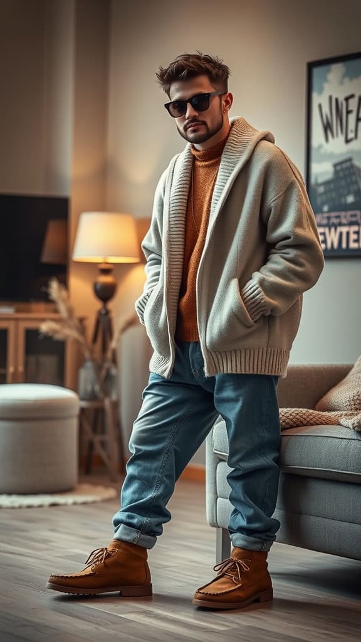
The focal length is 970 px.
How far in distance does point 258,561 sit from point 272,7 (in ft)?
9.59

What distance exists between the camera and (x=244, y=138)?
2.62 m

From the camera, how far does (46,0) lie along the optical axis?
5566 millimetres

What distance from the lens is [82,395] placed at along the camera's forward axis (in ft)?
16.9

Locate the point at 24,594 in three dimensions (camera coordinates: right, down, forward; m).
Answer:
(-0.42, 0.74, 2.62)

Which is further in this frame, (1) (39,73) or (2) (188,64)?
(1) (39,73)

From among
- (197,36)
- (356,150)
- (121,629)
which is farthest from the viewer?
(197,36)

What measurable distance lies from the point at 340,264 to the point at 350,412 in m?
1.33

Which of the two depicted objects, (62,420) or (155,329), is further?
(62,420)

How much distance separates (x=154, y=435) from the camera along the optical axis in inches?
104

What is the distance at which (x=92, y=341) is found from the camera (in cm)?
533

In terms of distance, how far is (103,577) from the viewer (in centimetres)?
254

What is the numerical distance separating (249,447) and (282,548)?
1011mm

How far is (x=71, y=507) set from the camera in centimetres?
423

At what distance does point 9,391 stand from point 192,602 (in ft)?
7.26

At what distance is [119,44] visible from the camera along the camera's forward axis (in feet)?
18.0

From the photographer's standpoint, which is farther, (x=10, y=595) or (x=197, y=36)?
(x=197, y=36)

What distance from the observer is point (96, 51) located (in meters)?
5.46

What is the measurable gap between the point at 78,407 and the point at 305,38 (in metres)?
2.01

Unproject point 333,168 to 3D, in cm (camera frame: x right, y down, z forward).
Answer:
(66, -66, 418)

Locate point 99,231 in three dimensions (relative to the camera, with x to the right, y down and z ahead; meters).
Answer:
(-0.42, -0.46, 5.01)

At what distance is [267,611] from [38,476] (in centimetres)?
212

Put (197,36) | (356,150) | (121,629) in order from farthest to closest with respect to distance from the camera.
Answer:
(197,36)
(356,150)
(121,629)
